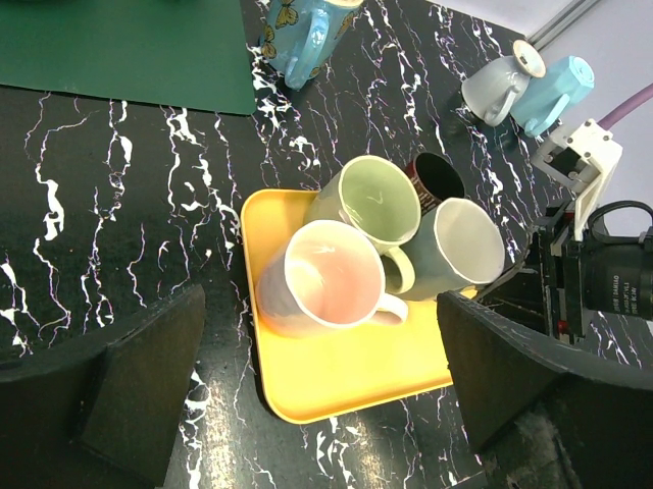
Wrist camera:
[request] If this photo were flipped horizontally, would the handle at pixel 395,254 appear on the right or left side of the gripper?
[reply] Left
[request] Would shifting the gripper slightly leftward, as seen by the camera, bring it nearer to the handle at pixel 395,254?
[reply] No
